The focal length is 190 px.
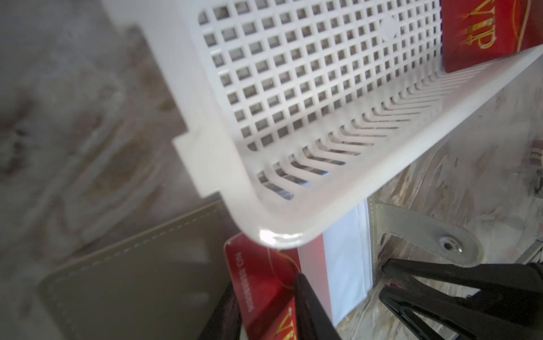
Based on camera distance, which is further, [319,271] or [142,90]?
[319,271]

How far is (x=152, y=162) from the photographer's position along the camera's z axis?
0.073m

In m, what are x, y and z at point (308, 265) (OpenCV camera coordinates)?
(0.023, 0.047, 0.110)

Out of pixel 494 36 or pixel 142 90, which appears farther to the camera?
pixel 494 36

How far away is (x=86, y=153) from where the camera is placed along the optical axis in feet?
0.210

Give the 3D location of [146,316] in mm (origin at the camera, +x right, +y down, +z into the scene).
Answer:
(-51, 54, 80)

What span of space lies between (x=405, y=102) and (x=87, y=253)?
0.601ft

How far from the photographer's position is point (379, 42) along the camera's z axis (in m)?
0.116

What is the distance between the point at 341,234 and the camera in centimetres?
12.6

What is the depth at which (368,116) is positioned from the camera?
12.2 centimetres

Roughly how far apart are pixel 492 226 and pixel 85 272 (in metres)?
0.426

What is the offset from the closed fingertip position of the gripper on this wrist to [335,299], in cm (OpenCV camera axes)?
(4.6, 2.9, 3.7)

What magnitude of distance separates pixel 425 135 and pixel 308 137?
5.2 centimetres

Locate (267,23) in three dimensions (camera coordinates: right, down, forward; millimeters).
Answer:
(0, -63, 84)

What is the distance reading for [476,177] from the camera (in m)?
0.216

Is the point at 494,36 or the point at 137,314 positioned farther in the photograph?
the point at 494,36

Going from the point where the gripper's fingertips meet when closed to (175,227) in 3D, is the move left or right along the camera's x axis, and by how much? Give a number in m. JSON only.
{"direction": "left", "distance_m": 0.039}

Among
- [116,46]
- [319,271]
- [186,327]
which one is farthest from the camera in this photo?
[319,271]

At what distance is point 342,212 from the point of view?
0.066 m

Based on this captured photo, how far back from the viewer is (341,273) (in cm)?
13.1

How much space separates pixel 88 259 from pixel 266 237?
0.067 meters

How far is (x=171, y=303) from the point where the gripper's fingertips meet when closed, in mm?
44

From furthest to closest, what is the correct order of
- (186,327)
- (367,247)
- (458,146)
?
(458,146)
(367,247)
(186,327)

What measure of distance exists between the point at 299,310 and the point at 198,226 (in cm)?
5.3

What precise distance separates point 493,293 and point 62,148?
232 mm

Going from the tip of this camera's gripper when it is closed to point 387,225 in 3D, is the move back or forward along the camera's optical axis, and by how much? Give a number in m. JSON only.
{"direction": "forward", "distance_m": 0.043}

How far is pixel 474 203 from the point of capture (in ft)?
0.734
